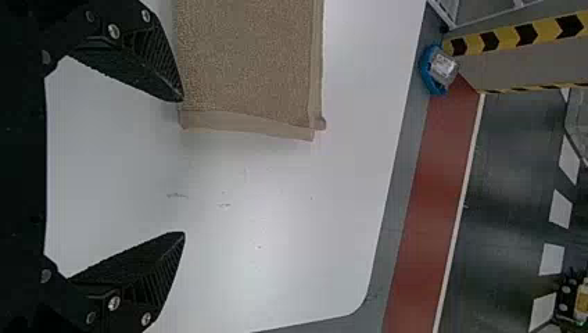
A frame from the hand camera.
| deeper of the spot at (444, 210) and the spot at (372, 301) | the spot at (444, 210) |
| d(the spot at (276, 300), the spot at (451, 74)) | 203 cm |
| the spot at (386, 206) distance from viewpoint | 189 cm |
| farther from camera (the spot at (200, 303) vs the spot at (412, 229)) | the spot at (412, 229) |
